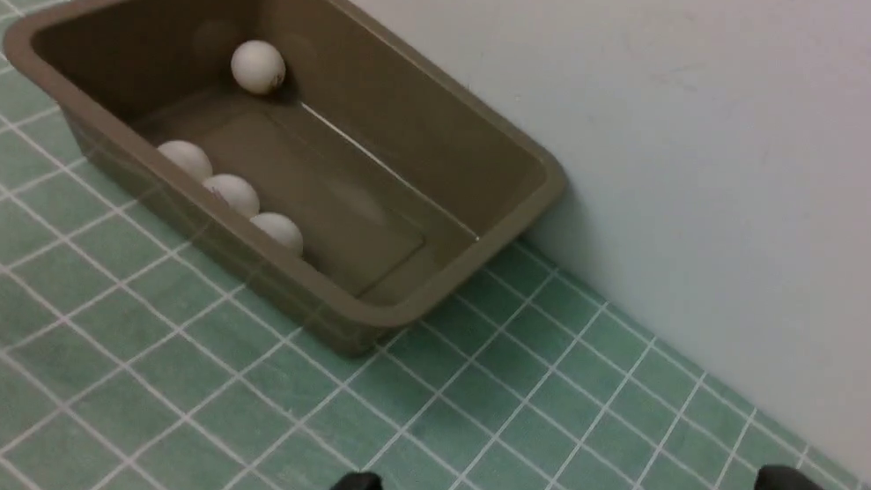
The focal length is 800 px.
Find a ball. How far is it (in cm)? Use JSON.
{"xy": [256, 61], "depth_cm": 61.4}
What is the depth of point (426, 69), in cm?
58.9
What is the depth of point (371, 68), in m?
0.61
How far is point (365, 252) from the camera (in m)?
0.59
